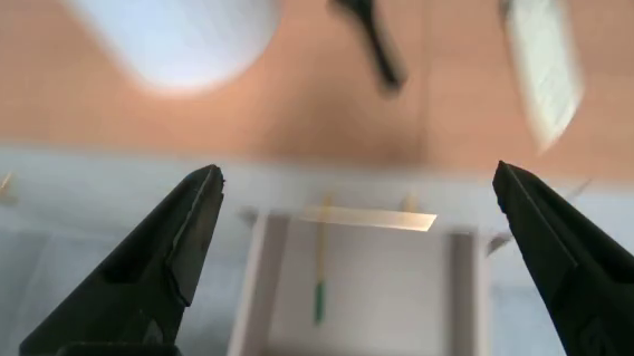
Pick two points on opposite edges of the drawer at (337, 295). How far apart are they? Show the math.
True size ~ 33.9 cm
Opposite edges: (242, 294), (486, 297)
Size in pixels = sqrt((486 - 242)**2 + (297 - 294)**2) = 244 px
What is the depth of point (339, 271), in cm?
65.5
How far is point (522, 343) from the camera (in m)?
0.877
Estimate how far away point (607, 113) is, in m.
0.305
